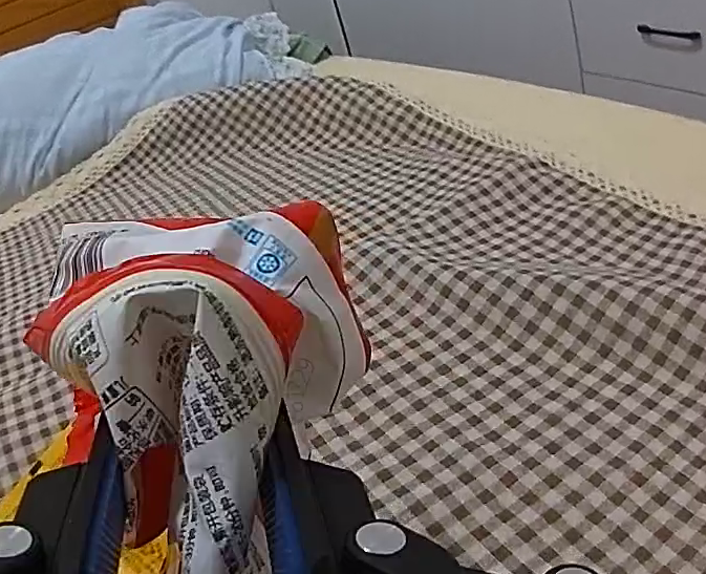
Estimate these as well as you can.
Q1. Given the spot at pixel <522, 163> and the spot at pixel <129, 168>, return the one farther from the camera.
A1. the spot at pixel <129, 168>

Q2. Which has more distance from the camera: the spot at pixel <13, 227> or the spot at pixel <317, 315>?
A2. the spot at pixel <13, 227>

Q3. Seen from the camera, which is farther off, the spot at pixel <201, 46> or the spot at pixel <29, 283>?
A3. the spot at pixel <201, 46>

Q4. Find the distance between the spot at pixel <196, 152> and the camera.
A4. 28.0 inches

